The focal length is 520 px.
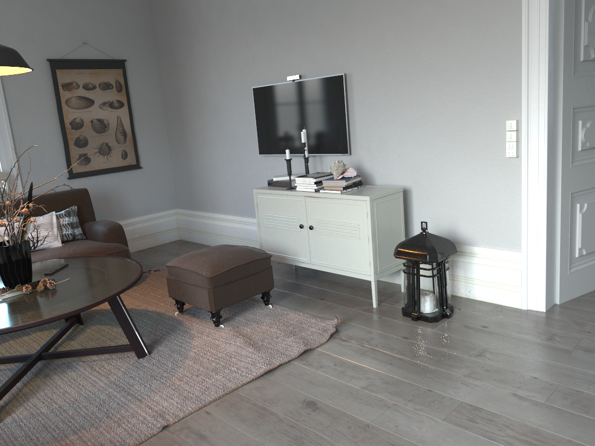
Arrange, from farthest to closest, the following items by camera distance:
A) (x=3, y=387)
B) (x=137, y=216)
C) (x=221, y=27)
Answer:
(x=137, y=216) → (x=221, y=27) → (x=3, y=387)

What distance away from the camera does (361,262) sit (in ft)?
11.3

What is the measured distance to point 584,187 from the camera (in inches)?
126

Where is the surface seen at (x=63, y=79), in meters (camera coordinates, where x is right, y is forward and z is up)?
(-2.23, 4.91, 1.33)

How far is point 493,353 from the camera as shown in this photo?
2.69 metres

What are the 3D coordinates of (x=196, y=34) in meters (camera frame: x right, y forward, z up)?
(-0.99, 5.04, 1.81)

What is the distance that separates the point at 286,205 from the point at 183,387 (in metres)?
1.64

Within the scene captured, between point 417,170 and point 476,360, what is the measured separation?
1430 mm

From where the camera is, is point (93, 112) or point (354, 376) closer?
point (354, 376)

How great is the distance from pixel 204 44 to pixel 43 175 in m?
1.98

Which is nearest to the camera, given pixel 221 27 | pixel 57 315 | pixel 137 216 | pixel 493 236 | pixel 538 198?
pixel 57 315

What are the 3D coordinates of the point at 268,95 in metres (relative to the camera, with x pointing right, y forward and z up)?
(-0.25, 4.44, 1.07)

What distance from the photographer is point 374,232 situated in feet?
11.0

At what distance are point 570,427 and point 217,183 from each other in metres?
3.96

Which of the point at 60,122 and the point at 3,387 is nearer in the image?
the point at 3,387

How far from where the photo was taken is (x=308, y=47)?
4063 mm

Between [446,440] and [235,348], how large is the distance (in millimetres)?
1335

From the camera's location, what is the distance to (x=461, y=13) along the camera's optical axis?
10.3 ft

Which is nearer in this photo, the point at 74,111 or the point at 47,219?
the point at 47,219

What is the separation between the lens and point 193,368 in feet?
9.19

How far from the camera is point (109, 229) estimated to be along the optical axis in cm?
423

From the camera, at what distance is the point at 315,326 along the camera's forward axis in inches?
126

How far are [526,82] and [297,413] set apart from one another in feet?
7.16
